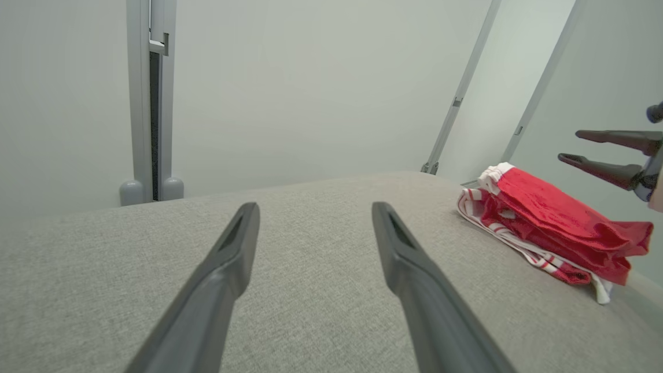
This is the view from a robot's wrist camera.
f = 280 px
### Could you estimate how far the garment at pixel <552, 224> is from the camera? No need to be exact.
~307 mm

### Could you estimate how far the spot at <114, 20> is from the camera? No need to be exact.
~409 mm

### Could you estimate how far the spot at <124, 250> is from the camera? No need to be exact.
~197 mm

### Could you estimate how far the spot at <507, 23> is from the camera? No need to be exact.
~1064 mm

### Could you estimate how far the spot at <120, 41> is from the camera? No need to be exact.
~424 mm

